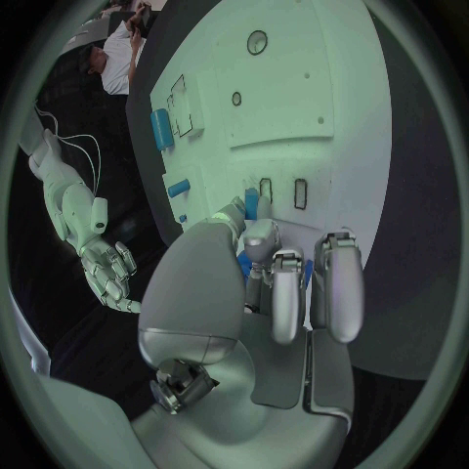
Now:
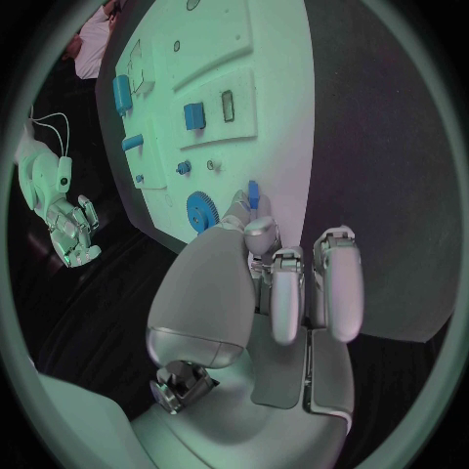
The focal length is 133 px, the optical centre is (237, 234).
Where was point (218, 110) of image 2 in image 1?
[288, 194]
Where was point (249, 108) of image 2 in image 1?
[323, 204]
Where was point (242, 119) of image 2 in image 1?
[314, 212]
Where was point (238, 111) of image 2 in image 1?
[311, 203]
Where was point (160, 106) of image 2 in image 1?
[212, 158]
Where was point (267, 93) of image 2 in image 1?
[341, 191]
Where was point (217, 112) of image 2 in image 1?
[287, 195]
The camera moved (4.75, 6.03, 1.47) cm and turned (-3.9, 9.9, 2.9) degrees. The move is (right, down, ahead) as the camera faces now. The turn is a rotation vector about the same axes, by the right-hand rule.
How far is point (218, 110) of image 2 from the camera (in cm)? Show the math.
Match in image 1: (288, 194)
Lens distortion: too large to triangulate
Estimated depth ~ 11.4 cm
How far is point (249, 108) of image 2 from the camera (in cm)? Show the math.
Match in image 1: (323, 204)
Lens distortion: too large to triangulate
Estimated depth ~ 10.2 cm
